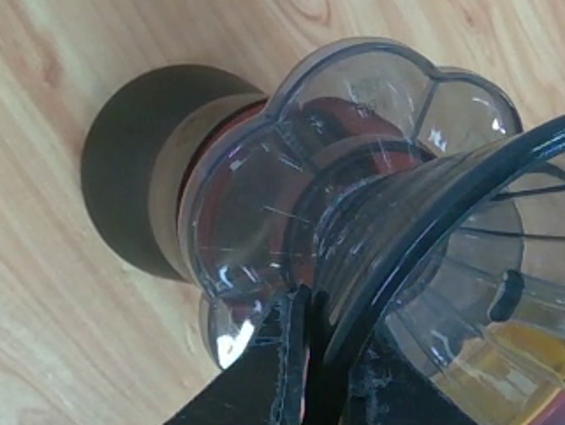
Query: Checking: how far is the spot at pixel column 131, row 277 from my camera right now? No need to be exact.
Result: 33 cm
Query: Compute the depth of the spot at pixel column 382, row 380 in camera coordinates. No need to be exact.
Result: 10 cm
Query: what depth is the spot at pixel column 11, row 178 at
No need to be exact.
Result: 30 cm
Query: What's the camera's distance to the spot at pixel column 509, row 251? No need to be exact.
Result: 17 cm
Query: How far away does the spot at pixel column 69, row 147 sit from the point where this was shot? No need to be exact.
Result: 31 cm
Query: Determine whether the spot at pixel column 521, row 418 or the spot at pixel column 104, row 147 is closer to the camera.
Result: the spot at pixel column 521, row 418
